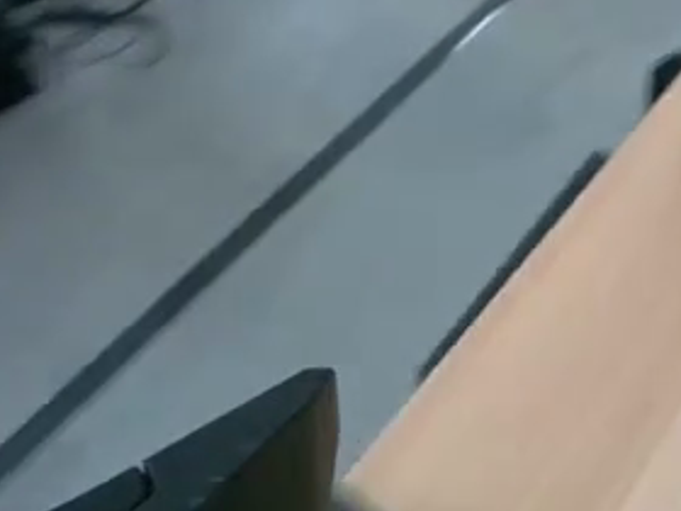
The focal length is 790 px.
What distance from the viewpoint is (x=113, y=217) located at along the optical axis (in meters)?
2.073

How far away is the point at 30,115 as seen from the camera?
96.86 inches

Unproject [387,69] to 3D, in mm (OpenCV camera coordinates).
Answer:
(135, -507, 2165)

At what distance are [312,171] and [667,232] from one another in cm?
162.7

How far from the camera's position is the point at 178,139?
2209 millimetres

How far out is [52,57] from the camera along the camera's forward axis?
2.642 metres

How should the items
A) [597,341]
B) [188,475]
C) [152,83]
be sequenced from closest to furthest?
[188,475], [597,341], [152,83]

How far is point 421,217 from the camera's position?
70.05 inches

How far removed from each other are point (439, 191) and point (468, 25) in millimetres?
636

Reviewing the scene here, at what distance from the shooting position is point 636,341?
1.176 ft

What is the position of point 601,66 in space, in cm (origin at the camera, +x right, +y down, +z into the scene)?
(66.8, -48.5, 194.2)

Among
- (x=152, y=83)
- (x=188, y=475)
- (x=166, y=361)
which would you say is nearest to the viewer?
(x=188, y=475)

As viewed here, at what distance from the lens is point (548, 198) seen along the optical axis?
170.8cm

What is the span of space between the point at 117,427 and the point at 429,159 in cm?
89.7

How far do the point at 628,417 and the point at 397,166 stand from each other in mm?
1592

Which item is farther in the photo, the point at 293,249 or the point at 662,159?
the point at 293,249

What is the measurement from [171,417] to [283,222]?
0.517 m

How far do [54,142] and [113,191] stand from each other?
32.1 cm

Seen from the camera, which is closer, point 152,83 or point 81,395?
point 81,395

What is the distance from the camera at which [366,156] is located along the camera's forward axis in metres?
1.964

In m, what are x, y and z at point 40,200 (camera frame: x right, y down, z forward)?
(-0.755, -0.140, 2.190)

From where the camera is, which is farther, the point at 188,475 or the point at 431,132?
the point at 431,132

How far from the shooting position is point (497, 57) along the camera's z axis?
2.075 m
